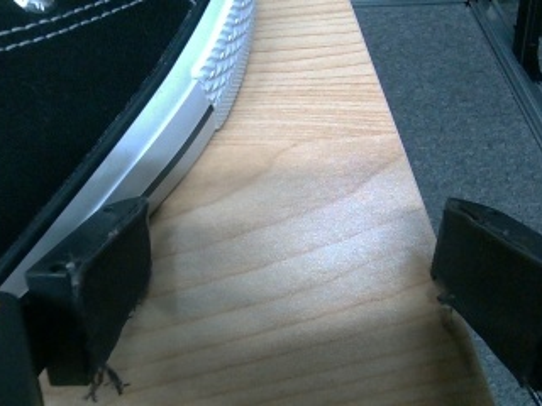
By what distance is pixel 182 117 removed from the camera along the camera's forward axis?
100 mm

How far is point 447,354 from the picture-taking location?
9.3cm

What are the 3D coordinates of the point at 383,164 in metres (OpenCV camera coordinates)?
(0.036, -0.012, 0.119)

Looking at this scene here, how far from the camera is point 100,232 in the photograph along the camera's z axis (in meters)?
0.07

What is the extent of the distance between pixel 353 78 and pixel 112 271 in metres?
0.11

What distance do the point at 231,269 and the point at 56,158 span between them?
5.1 centimetres

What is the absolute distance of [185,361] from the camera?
0.297 feet

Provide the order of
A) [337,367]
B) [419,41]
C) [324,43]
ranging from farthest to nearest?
[419,41] → [324,43] → [337,367]

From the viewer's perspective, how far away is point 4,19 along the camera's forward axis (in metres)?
0.07

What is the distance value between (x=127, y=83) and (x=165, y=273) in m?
0.05

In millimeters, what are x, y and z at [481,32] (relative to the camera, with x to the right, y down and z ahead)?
(604, -489, 1075)

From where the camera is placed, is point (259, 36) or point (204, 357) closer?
point (204, 357)

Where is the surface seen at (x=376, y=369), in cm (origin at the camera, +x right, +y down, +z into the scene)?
(2.6, 4.1, 9.1)

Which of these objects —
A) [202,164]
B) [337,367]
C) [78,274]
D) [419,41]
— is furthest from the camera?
[419,41]

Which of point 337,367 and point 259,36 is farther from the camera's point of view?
point 259,36

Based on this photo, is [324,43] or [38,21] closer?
[38,21]

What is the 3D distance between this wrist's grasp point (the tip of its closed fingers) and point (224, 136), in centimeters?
3.7

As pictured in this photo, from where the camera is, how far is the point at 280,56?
0.14 m

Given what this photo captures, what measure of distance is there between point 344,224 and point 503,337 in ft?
0.16

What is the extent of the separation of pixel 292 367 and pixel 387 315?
28 mm

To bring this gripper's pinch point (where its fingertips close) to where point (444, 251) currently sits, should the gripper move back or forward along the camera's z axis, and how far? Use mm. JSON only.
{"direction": "back", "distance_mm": 27}

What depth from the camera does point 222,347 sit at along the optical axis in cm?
9.2

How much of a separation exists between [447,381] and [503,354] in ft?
0.08

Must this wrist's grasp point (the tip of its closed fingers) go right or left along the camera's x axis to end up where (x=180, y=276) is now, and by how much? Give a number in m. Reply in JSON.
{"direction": "left", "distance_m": 0.029}

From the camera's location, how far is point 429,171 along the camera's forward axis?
0.85 metres

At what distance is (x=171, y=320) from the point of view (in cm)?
9.5

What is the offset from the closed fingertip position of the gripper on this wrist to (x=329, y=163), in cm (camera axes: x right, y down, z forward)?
(1.5, -1.9, 0.6)
